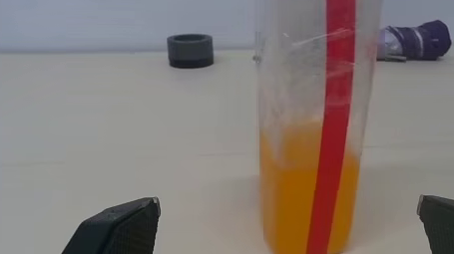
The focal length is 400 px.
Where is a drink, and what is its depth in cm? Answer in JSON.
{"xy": [289, 196], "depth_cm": 18.8}
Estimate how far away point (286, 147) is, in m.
0.177
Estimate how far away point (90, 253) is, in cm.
7.0
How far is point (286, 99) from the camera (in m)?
0.168
